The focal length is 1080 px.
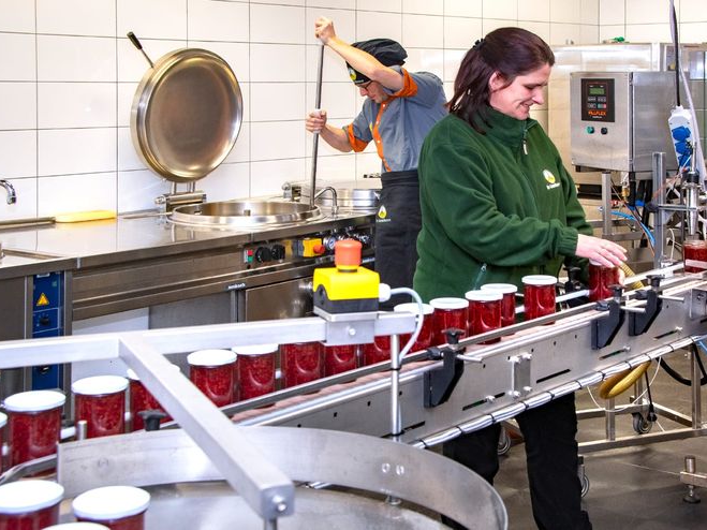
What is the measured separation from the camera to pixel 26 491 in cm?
132

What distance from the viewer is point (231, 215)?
15.1ft

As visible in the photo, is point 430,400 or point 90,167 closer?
point 430,400

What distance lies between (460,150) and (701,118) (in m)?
3.86

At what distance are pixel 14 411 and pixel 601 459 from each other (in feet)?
10.1

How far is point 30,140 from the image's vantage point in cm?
402

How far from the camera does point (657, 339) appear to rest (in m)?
2.84

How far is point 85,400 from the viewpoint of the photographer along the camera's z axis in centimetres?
168

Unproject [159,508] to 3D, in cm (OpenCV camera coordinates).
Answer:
(-28, 35, 154)

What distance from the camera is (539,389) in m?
2.39

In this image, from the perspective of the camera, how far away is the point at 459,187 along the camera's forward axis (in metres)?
2.69

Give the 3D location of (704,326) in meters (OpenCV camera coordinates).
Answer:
(0.99, 0.17, 3.03)

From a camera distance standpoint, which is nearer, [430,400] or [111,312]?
[430,400]

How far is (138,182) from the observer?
174 inches

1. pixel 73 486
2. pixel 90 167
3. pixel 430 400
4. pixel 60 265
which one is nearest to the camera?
pixel 73 486

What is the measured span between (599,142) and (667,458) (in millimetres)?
1564

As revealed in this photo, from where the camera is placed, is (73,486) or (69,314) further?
(69,314)

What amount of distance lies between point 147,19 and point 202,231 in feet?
3.13

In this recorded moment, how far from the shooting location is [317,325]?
5.12 feet

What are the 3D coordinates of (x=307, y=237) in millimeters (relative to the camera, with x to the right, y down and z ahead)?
(-183, -109, 4275)

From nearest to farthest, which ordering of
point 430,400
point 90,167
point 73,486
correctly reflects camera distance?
point 73,486 < point 430,400 < point 90,167

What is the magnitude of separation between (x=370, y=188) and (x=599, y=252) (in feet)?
6.78

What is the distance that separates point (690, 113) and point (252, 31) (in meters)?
2.04
